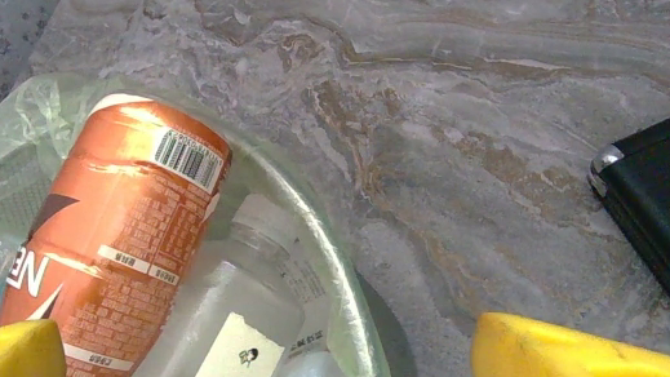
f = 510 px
Q: Suppose the lens faces north horizontally: is the white label near (x=216, y=356) more to the west or east of the image centre?
A: West.
Q: Scanning sideways across the image, starting from which edge, right or left, would the orange-labelled bottle near (x=112, y=253) turn up sooner?
A: Left.
Q: To make the centring error on the orange-labelled bottle near (x=112, y=253) worse, should the camera be rotated left or right?
A: Right.
Q: In top-left-origin pixel coordinates, is the y of the orange-labelled bottle near (x=112, y=253) minus the y of the white label near (x=216, y=356) negative or positive?
A: Negative.
